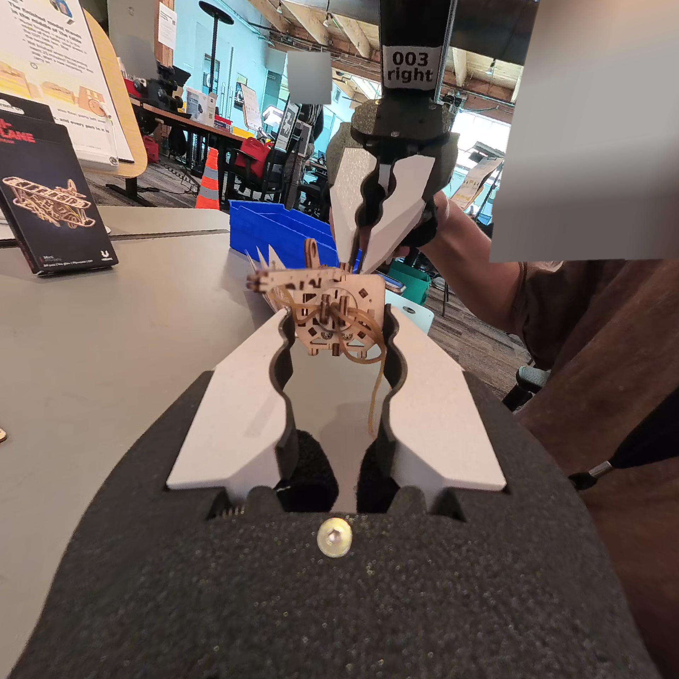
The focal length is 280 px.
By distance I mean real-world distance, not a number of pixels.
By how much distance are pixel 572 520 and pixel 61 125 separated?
1.998ft

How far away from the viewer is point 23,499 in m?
0.185

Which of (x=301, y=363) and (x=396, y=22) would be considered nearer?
(x=396, y=22)

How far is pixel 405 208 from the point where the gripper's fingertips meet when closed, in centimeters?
8.0

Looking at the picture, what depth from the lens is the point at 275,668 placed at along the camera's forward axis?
0.037 m

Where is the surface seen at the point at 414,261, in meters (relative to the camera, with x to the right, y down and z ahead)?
(0.750, -0.779, 2.857)

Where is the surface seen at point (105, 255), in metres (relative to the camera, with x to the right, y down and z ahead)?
(-0.344, -0.124, 0.419)

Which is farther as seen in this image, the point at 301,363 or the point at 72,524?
the point at 301,363

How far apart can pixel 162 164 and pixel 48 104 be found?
4987mm

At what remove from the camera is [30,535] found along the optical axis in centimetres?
17.3

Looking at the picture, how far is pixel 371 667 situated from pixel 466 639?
0.014 m

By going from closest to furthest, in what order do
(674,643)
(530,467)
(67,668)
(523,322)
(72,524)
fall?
(67,668) → (530,467) → (674,643) → (72,524) → (523,322)

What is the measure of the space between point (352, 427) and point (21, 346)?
0.343 m

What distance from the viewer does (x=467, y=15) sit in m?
3.072

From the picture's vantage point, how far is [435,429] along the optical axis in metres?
0.074

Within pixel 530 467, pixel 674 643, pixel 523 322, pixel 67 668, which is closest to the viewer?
pixel 67 668

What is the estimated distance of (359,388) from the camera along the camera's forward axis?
396mm

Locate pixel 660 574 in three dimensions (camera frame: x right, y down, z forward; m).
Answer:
(0.176, 0.129, 0.156)

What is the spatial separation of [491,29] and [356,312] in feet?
15.379

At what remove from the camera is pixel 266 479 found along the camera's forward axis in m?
0.069

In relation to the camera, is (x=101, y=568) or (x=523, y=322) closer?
(x=101, y=568)

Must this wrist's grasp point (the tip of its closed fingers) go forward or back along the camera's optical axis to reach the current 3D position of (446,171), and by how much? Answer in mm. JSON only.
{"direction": "forward", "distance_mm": 33}

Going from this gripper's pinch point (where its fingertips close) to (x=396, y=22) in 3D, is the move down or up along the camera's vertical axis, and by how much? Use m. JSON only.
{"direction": "up", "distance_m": 0.177}

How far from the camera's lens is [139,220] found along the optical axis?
24.69 inches

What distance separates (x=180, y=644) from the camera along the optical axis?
0.127ft

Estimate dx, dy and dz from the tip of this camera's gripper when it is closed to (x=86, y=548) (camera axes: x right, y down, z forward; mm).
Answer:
(-46, 52, -101)

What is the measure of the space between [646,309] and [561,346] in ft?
0.394
